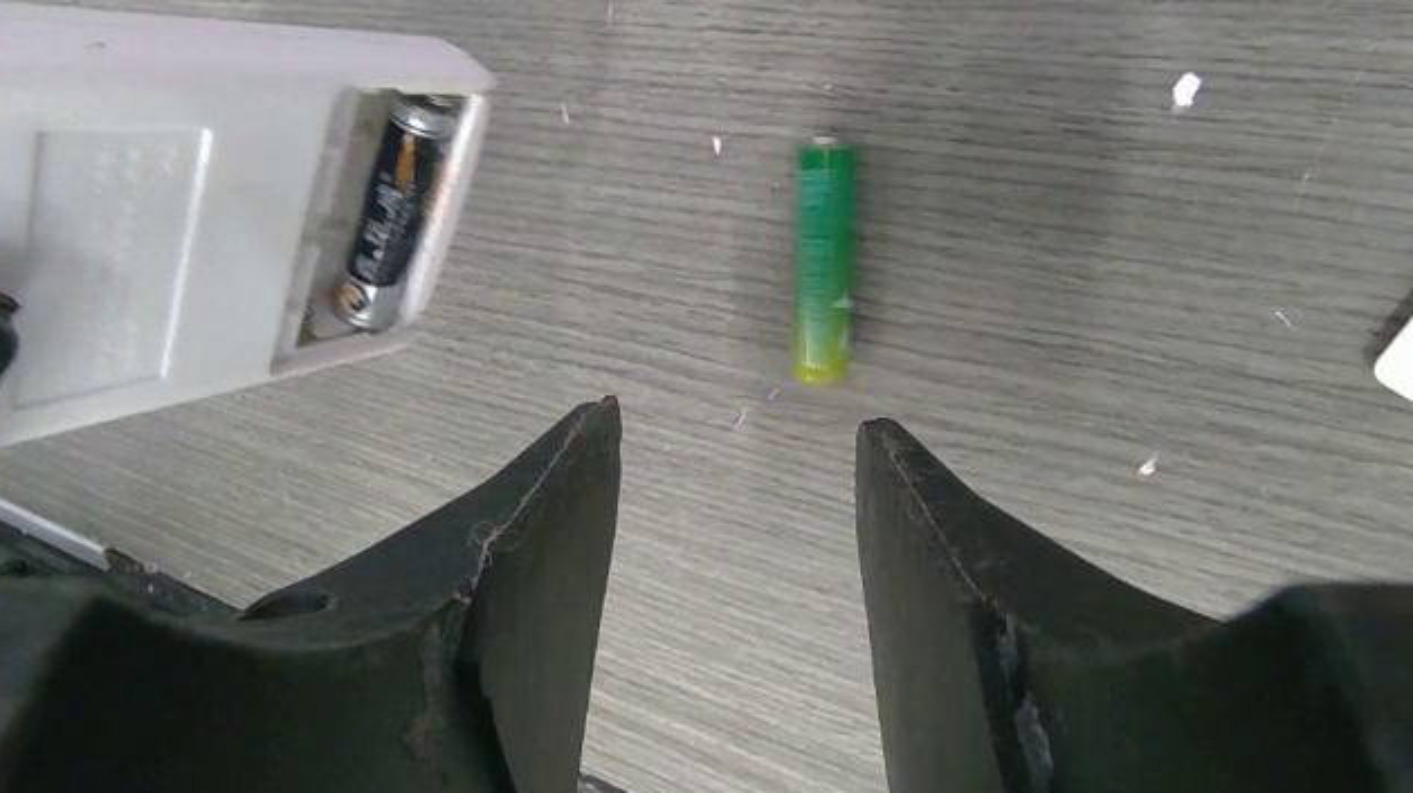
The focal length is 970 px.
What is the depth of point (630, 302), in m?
0.203
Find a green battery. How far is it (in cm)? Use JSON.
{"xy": [823, 156], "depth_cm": 16.6}
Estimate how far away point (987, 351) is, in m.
0.170
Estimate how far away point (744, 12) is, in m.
0.171
